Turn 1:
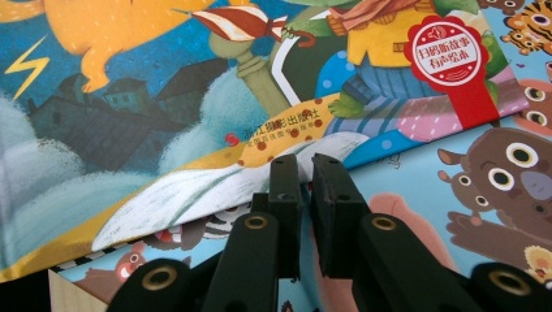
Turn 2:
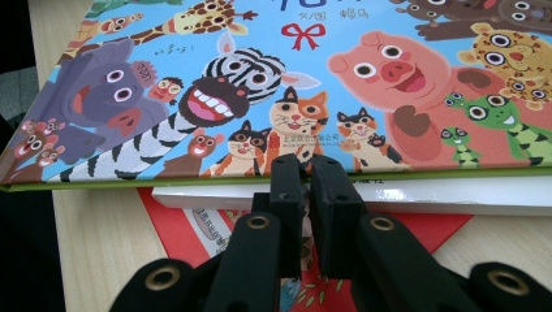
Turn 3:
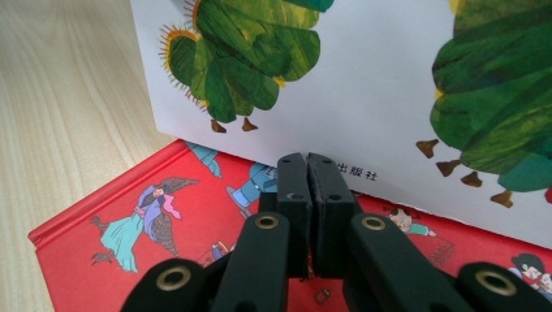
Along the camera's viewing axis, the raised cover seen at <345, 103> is 3.2 inches out.
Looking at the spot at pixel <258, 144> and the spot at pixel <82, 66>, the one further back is the spot at pixel <82, 66>.
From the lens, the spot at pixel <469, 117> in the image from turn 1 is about 4.5 inches away.
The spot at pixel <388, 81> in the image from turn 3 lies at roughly 3.0 inches from the camera.
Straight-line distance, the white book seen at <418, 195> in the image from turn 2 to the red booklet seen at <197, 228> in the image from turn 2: 3.4 inches.
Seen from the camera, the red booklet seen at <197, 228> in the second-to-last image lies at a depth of 4.7 inches.
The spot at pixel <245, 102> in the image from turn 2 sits 4.7 inches from the camera.
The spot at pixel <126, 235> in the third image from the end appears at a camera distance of 3.7 inches.
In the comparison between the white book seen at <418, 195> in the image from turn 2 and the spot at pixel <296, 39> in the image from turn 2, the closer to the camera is the white book seen at <418, 195> in the image from turn 2.
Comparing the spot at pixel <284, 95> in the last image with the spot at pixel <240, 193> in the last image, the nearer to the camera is the spot at pixel <284, 95> in the last image.
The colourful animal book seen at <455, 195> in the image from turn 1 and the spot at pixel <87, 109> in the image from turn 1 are 5.6 inches apart.
